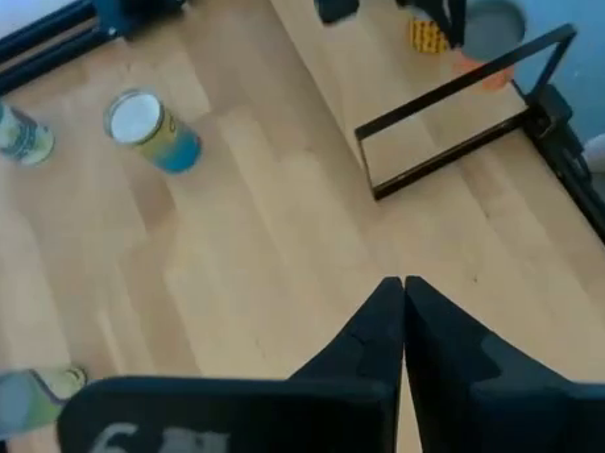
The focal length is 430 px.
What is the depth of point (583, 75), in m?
1.432
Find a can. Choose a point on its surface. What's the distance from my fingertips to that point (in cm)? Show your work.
Where the fingertips would meet: at (399, 294), depth ≈ 11.0 cm
Can: at (143, 125), depth ≈ 47.1 cm
Forward = object depth − fingertip depth = 47.1 − 11.0 = 36.1 cm
Right of the fingertips ≈ -25.1 cm
Down from the fingertips ≈ -12.4 cm
Distance = √(forward² + right² + down²) = √(36.1² + (-25.1)² + (-12.4)²) = 45.7 cm
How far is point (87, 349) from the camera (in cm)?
51.0
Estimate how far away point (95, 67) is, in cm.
61.8
